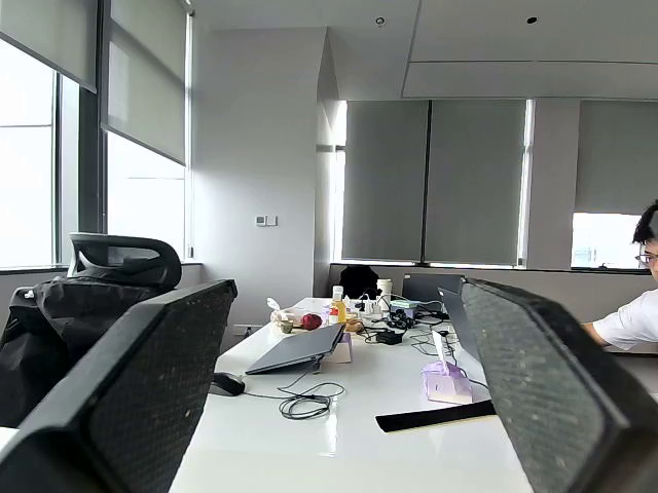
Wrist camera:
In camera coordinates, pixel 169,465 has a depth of 6.5 centimeters.
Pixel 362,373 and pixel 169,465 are 82.0 centimeters apart.
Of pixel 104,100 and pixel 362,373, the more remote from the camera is pixel 104,100.
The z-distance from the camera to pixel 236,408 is 63.1 centimeters.
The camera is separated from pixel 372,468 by 47.1 centimeters.
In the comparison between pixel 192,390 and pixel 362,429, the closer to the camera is pixel 192,390.
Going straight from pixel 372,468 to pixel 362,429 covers 10.1 centimeters.
